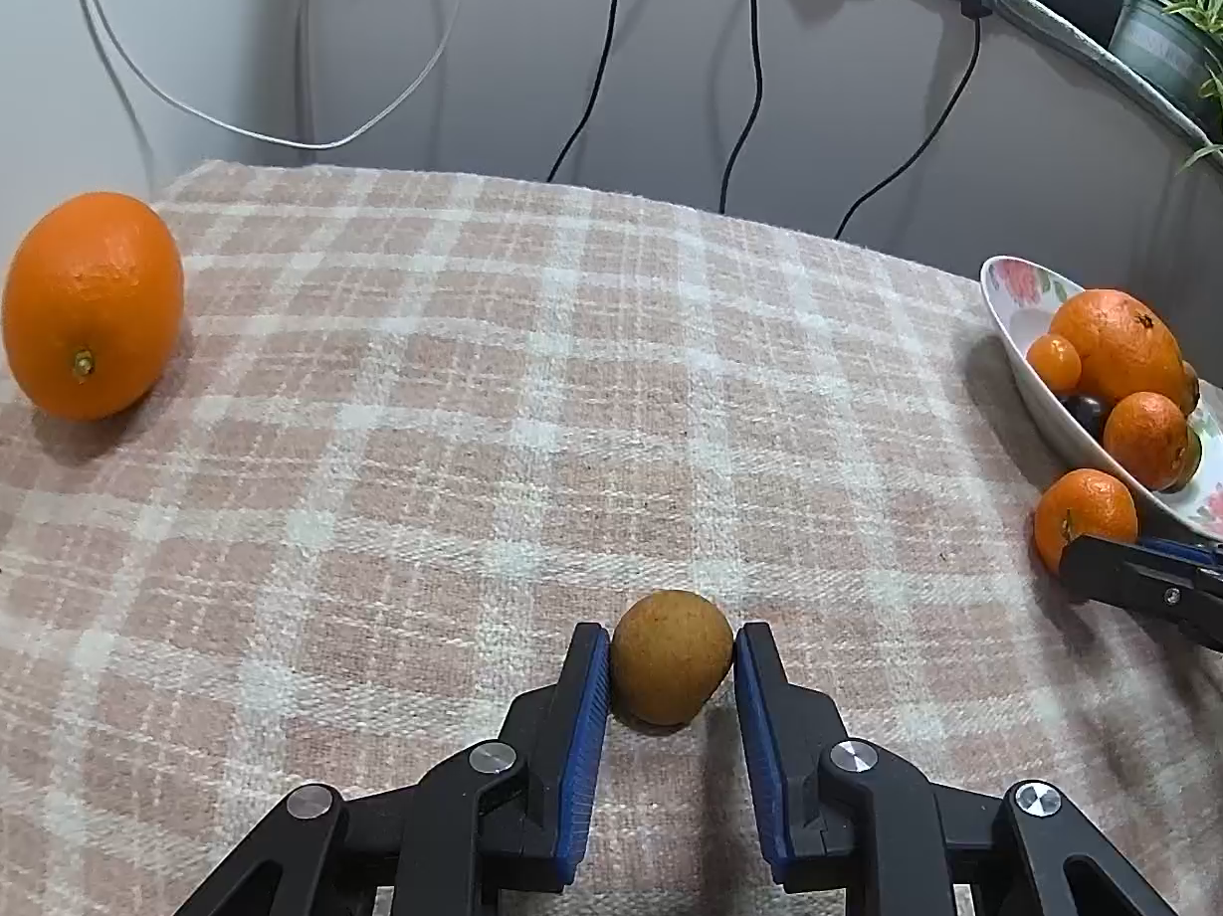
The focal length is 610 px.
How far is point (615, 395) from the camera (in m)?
0.174
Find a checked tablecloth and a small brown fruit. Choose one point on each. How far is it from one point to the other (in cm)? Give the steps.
Checked tablecloth: pixel (487, 421), depth ≈ 15.7 cm
Small brown fruit: pixel (673, 669), depth ≈ 10.8 cm
Difference in the image plane ≈ 7.1 cm
Depth difference = 15.7 − 10.8 = 4.9 cm
Distance = √(difference in the image plane² + depth difference²) = √(7.1² + 4.9²) = 8.6 cm
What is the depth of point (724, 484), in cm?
16.4
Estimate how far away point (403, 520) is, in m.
0.132
